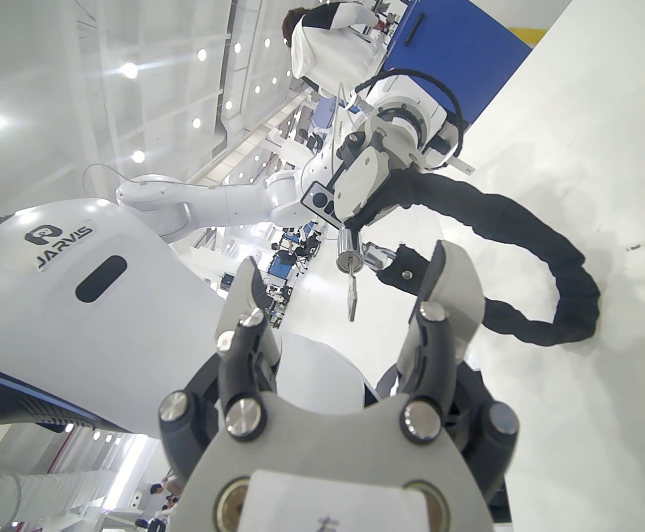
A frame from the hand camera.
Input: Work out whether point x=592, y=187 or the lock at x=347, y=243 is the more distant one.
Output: point x=592, y=187
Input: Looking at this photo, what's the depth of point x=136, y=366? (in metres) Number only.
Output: 0.25
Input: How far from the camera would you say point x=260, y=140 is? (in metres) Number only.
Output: 5.29
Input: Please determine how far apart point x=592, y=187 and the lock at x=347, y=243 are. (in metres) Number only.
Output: 0.32
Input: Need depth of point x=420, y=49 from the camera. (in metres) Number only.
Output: 1.22
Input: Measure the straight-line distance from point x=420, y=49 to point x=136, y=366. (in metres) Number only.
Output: 1.69
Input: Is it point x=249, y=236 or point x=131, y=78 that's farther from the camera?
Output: point x=249, y=236
